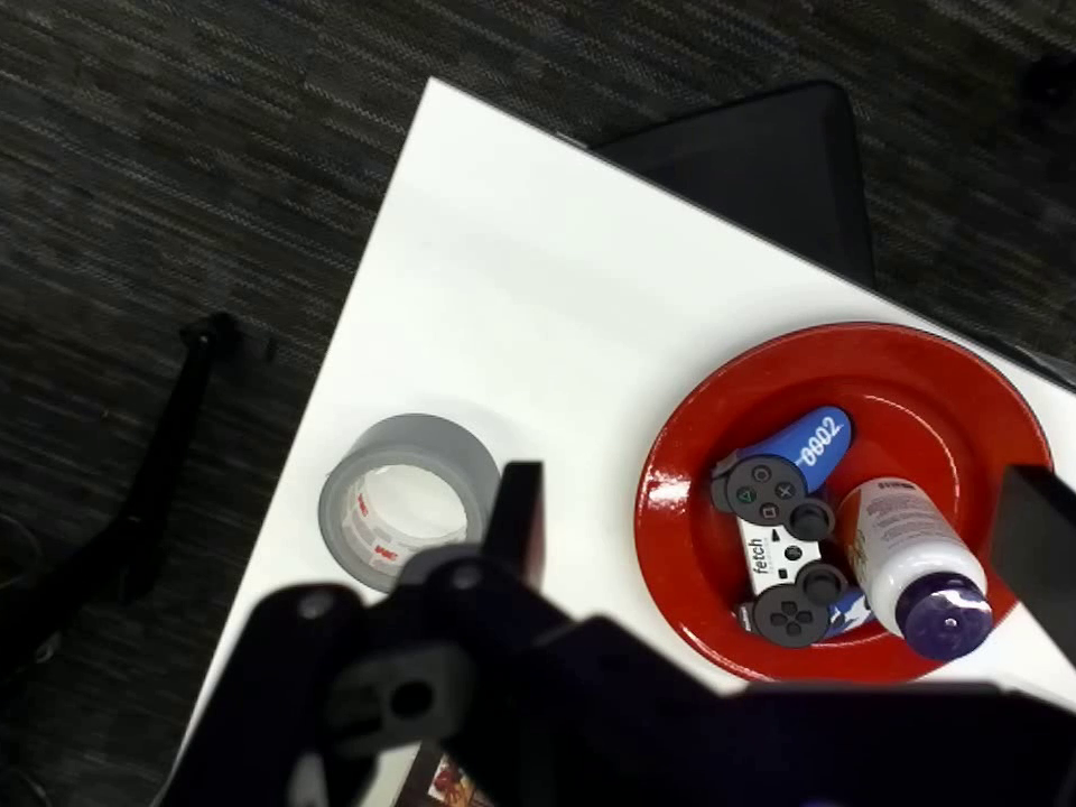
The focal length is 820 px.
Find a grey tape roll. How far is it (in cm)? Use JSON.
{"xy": [418, 441], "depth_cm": 48.9}
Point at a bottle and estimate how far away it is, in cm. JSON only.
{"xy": [920, 575], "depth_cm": 44.9}
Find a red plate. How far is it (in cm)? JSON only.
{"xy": [946, 427], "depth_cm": 51.9}
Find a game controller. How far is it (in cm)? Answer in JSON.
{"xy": [767, 480], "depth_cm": 48.3}
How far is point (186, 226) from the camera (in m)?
1.240
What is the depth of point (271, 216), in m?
1.237
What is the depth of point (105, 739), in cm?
151.7
